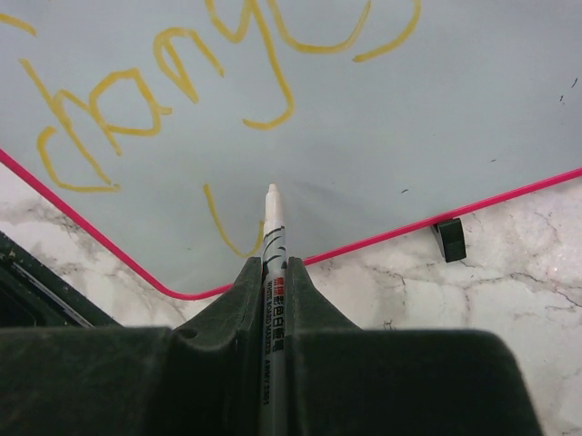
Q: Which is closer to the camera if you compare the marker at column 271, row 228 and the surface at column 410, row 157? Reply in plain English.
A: Of the surface at column 410, row 157 and the marker at column 271, row 228, the one nearer the lens is the marker at column 271, row 228.
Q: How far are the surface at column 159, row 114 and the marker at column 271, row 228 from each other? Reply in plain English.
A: Straight-line distance, the surface at column 159, row 114 to the marker at column 271, row 228: 0.081 m.
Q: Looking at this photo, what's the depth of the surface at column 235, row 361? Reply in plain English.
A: From where the picture was taken, the surface at column 235, row 361 is about 0.073 m away.
